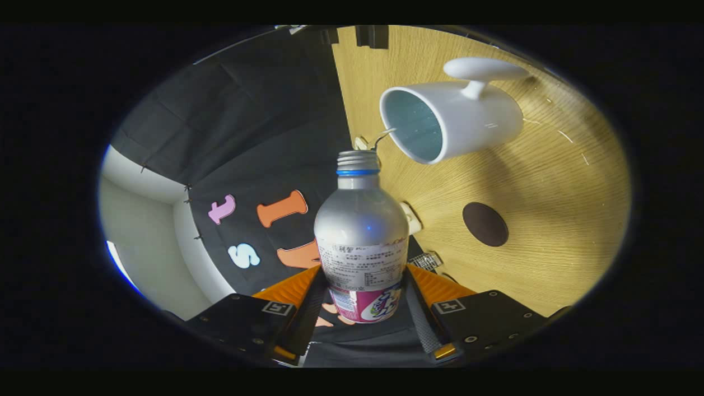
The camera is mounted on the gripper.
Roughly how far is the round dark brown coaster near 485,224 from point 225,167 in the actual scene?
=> approx. 91.6 cm
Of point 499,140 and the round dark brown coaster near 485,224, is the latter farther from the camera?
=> yes
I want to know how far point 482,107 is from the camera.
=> approx. 6.4 cm
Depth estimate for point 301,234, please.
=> approx. 76.4 cm
